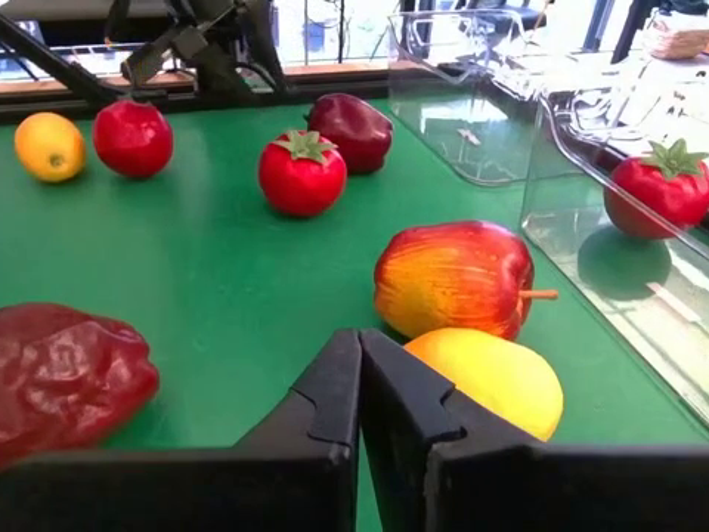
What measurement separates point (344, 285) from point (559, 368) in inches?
5.53

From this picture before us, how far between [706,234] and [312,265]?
12.57 inches

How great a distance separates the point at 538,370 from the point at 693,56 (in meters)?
5.456

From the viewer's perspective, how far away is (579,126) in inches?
17.21

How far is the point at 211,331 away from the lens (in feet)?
0.947

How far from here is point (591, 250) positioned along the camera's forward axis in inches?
15.12

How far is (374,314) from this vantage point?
0.310m

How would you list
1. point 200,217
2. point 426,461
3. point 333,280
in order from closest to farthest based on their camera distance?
1. point 426,461
2. point 333,280
3. point 200,217

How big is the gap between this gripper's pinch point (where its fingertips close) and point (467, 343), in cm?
12.6

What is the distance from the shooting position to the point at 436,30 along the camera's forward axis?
52.1 centimetres

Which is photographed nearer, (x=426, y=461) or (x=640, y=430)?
(x=426, y=461)

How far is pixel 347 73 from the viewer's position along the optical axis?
26.47 inches

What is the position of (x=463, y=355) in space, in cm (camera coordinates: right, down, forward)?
(4.8, 4.0, 21.8)

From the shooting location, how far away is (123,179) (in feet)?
1.453

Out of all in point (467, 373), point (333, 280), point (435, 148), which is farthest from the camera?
point (435, 148)

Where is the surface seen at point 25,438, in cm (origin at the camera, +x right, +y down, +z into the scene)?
(-12.6, 6.6, 17.4)

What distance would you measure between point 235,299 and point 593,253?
10.71 inches

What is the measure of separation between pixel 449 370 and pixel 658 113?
37.6 centimetres

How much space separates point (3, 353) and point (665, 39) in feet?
17.574

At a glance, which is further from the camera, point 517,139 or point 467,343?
point 517,139

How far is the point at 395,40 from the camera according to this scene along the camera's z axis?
21.34 inches

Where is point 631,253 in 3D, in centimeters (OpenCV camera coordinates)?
(21.2, -1.0, 38.5)

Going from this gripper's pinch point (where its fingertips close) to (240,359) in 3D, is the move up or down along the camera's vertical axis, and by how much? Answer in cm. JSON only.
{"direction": "down", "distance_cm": 3.5}

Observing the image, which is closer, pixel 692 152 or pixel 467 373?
pixel 467 373

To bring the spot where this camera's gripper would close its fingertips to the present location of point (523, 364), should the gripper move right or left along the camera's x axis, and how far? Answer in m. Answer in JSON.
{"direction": "right", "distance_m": 0.071}

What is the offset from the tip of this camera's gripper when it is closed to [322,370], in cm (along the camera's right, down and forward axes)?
(-0.8, -0.2, -2.9)

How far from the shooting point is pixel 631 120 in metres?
0.471
